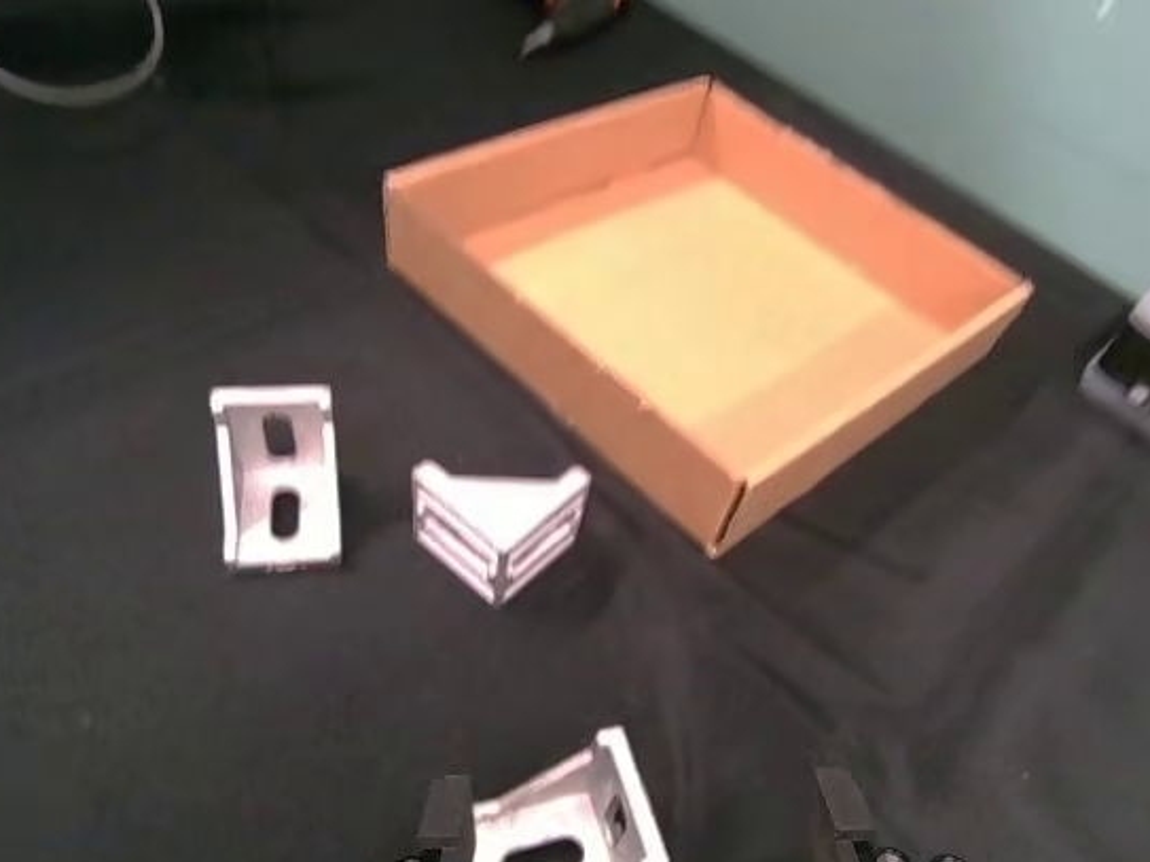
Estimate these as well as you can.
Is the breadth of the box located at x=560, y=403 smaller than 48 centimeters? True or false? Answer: True
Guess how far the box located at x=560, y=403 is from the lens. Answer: 31.8 centimeters
